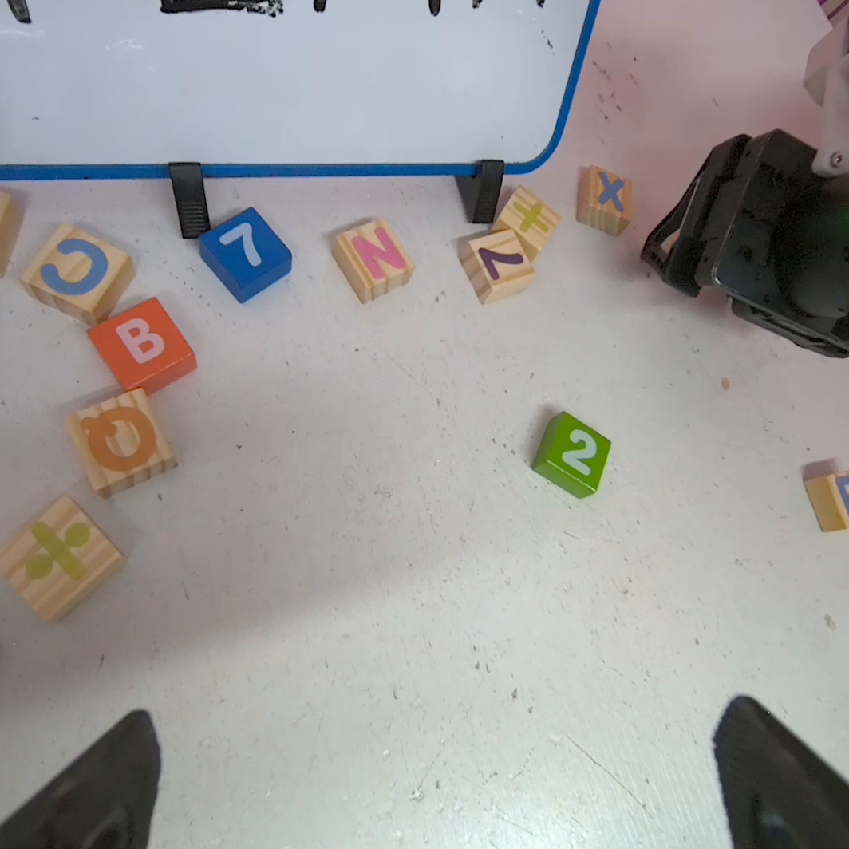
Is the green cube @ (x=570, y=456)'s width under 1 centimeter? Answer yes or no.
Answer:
no
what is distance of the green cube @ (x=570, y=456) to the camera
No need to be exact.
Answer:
0.26 meters
